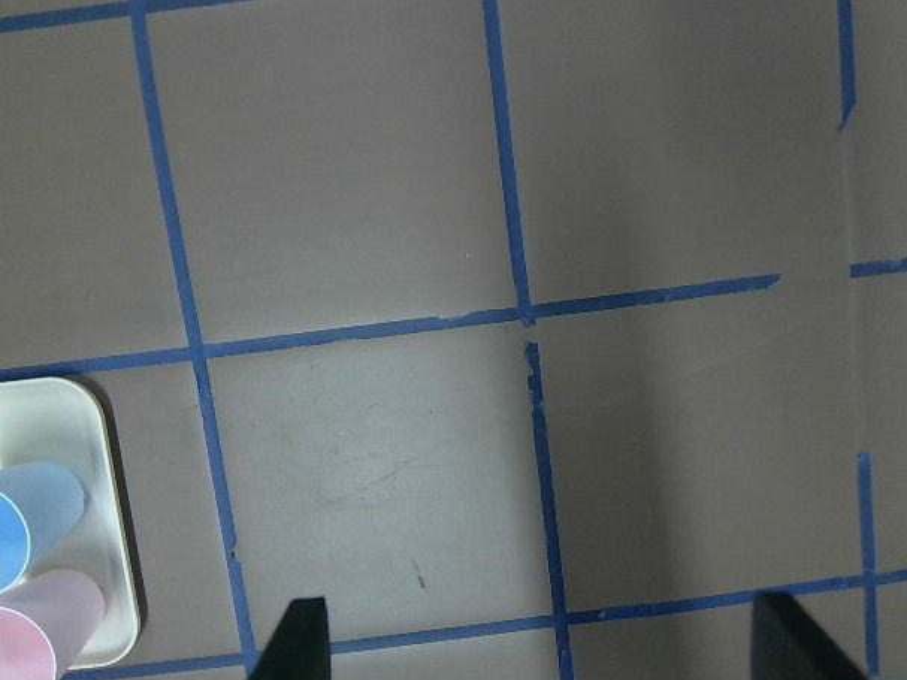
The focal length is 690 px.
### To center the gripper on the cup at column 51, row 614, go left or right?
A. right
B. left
B

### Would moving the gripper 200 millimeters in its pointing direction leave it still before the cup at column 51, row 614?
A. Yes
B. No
A

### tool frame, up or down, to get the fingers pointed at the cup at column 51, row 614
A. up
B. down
B

